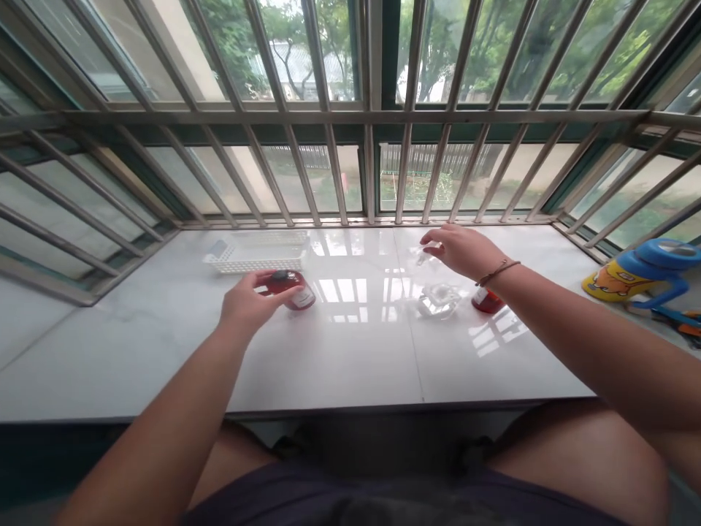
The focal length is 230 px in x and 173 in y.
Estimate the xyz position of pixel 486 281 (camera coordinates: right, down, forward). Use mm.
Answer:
(188, 33, 288)

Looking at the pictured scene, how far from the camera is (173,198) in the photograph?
2.713 feet

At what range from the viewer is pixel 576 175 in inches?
25.15

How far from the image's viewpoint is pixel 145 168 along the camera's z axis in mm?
731

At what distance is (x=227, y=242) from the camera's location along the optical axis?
74.0cm

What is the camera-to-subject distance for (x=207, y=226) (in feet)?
2.951

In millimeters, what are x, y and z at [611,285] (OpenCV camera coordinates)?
(638, 72, 472)

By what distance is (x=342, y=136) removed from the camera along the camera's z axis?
61.9 cm

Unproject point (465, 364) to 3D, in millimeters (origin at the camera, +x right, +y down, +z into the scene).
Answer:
(226, 261, 418)

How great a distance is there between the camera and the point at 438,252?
0.384m

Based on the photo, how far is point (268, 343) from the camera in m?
0.520

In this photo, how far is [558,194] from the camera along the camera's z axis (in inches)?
27.81

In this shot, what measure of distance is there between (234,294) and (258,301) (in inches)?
1.61
